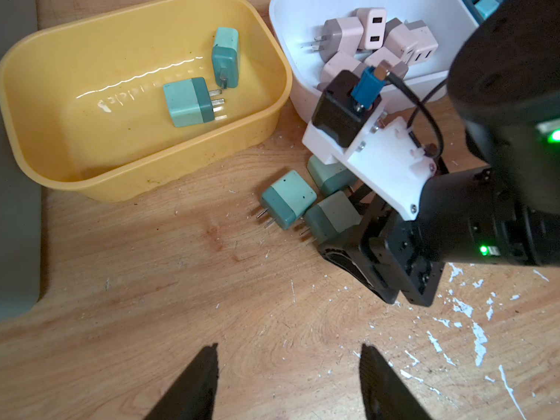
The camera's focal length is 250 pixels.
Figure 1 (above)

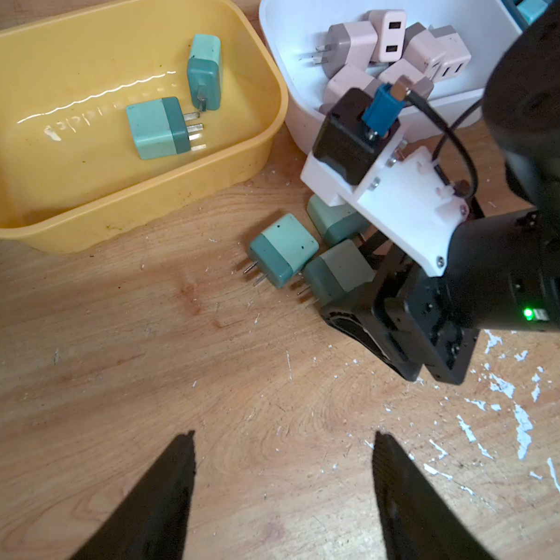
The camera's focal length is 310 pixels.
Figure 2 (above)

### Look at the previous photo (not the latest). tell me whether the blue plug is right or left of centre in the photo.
Right.

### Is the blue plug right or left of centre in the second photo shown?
Right.

